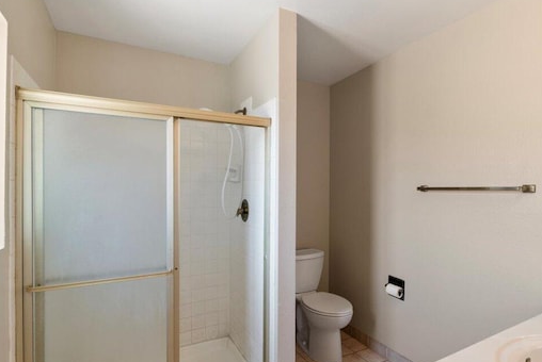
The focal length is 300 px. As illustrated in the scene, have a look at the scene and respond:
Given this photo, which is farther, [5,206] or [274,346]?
[274,346]

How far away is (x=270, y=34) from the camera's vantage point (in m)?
1.87

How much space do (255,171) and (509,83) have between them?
1.53 metres

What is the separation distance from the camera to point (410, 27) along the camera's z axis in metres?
1.90

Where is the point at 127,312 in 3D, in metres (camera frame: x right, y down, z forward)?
(-0.72, 0.67, 1.52)

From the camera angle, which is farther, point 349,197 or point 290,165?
point 349,197

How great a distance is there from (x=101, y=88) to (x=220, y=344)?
213cm

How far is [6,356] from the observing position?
1.23 meters

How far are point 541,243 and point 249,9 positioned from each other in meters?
2.01

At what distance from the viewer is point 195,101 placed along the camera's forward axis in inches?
99.0

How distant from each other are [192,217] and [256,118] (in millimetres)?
916

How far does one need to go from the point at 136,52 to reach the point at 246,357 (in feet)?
7.84

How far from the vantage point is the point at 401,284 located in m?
2.08

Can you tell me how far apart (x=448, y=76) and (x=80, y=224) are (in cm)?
223

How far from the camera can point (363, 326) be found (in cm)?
243

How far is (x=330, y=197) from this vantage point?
293cm

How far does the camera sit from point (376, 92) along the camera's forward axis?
2394 mm

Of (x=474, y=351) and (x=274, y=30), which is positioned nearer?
(x=474, y=351)

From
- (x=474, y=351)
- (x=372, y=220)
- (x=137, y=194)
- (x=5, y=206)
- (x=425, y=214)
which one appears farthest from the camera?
(x=372, y=220)

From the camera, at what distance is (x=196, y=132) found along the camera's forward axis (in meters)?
2.02

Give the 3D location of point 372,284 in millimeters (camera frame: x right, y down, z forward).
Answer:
(850, 865, 2349)

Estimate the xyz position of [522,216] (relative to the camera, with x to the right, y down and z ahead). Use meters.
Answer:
(1.31, 0.19, 1.43)

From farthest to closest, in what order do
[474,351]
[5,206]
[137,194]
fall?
[137,194]
[5,206]
[474,351]
